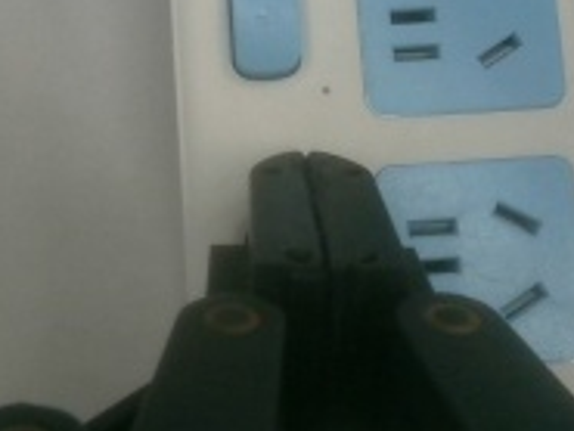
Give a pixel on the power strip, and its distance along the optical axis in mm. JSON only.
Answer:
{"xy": [395, 26], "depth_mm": 113}

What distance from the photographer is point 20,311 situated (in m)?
0.134

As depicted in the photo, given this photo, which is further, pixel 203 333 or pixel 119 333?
pixel 119 333

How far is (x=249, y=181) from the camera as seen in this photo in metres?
0.099

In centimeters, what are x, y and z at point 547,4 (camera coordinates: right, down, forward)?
(4.4, -3.6, 11.5)

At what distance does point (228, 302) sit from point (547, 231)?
0.063m

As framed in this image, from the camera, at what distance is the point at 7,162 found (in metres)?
0.134

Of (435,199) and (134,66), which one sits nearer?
(435,199)

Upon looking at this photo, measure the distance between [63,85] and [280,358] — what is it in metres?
0.090

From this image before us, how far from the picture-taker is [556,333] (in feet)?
0.377

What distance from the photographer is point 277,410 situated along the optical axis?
2.43 inches

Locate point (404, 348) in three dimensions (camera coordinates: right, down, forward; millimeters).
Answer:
(12, 14, 73)

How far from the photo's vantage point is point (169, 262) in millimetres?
137

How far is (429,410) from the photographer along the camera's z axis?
6.7 cm

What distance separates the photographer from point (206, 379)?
2.55 inches

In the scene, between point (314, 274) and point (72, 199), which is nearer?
point (314, 274)

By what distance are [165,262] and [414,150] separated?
55 mm

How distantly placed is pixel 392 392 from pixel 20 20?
10.6 cm
